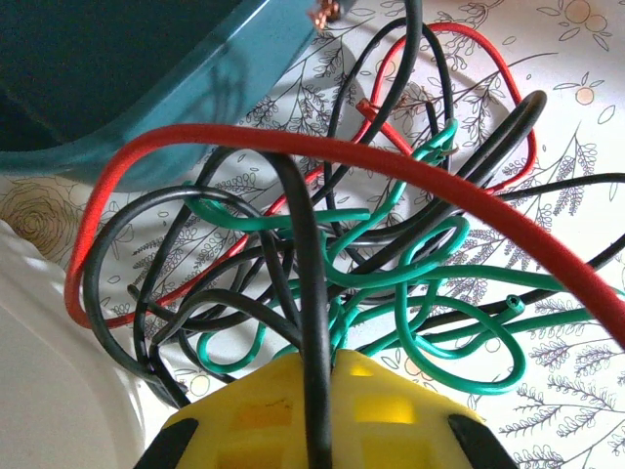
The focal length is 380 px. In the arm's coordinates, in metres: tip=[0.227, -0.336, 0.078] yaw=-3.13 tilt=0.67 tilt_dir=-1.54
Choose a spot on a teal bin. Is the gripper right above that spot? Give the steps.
Teal bin: pixel (96, 73)
Going straight down, the gripper lands at: (325, 352)
Offset right in the image ≈ -0.104 m
Offset up in the image ≈ 0.125 m
Image right, in the arm's axes = (cos(yaw), sin(yaw)) = (cos(-3.13), sin(-3.13)) = (-1.000, -0.012)
Image up, in the arm's axes = (-sin(yaw), cos(yaw)) = (0.012, -1.000)
Move = offset right × image right + offset up × image up = -0.104 × (-1.000, -0.012) + 0.125 × (0.012, -1.000) = (0.105, -0.124) m
New position = tip + move = (0.227, -0.336) + (0.105, -0.124) = (0.332, -0.460) m
Distance to move = √(0.105² + (-0.124)²) = 0.162 m
Lined up (within 0.02 m)? 0.162 ≥ 0.02, so no
